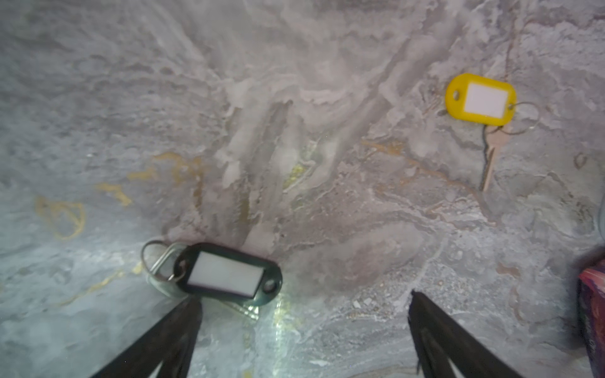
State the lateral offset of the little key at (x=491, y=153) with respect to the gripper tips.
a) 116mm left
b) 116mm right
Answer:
b)
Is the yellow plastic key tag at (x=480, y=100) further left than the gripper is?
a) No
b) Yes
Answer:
a)
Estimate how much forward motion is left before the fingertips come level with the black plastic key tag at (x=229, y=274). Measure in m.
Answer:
0.008m
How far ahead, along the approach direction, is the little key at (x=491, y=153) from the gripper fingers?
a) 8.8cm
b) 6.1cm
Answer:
b)
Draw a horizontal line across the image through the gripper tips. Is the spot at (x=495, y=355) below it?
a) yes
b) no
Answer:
a)
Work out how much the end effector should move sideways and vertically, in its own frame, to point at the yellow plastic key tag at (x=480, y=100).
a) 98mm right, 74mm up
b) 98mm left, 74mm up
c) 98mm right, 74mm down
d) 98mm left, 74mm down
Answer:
a)
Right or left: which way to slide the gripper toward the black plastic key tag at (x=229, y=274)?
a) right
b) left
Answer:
b)
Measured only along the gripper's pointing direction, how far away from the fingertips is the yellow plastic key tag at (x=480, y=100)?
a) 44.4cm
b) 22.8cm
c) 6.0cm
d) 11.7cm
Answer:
c)
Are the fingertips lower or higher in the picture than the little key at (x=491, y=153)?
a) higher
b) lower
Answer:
b)
